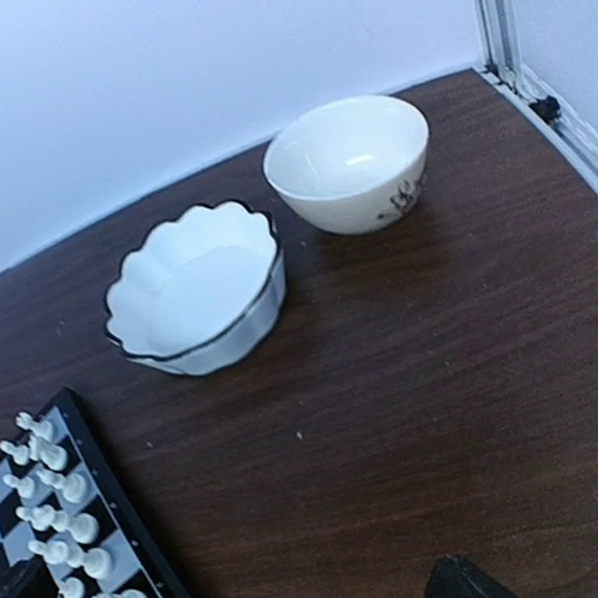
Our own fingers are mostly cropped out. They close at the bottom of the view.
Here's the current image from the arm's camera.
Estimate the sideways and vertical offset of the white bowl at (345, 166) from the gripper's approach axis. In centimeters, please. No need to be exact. It's 8 centimeters to the right and 7 centimeters up.
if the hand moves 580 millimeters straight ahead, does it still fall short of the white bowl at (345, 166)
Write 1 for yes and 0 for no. 0
